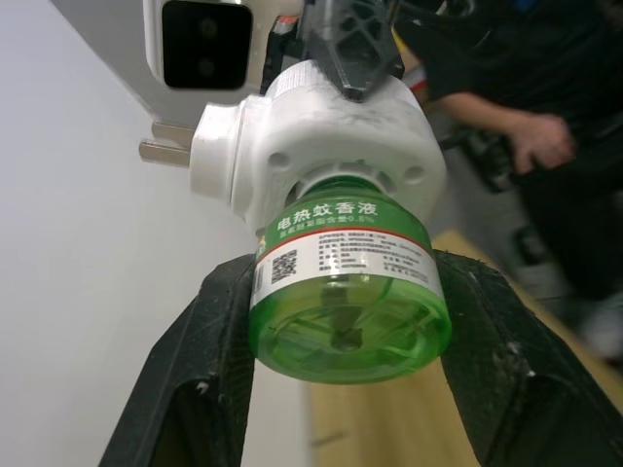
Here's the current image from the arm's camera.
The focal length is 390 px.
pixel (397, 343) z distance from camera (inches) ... 3
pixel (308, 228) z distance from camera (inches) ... 3
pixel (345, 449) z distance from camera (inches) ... 16
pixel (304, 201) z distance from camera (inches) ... 3
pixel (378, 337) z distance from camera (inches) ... 3
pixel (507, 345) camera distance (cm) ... 6
